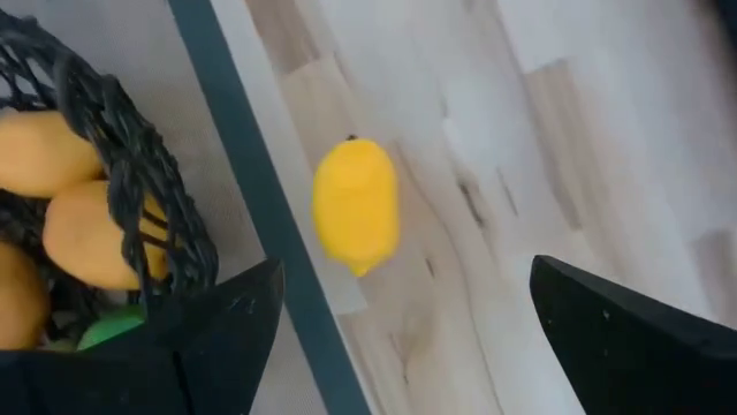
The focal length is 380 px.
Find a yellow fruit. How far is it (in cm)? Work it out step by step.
Location: (354, 197)
Opposite edges: (352, 140), (358, 276)
Apparent size = √((358 - 352)² + (276 - 140)²) = 136 px
Physical size ≈ 7.1 cm
Distance from the camera = focal length × physical size / apparent size = 380 × 7.1 / 136 = 19.8 cm
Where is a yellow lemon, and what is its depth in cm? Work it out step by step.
Location: (50, 160)
Opposite edges: (51, 111), (51, 196)
Apparent size = 196 - 111 = 85 px
Physical size ≈ 4.7 cm
Distance from the camera = focal length × physical size / apparent size = 380 × 4.7 / 85 = 21.0 cm
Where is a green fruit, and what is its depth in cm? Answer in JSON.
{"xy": [123, 318], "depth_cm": 20.4}
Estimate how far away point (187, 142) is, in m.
0.239
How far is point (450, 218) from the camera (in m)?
0.218
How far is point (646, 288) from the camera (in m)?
0.204
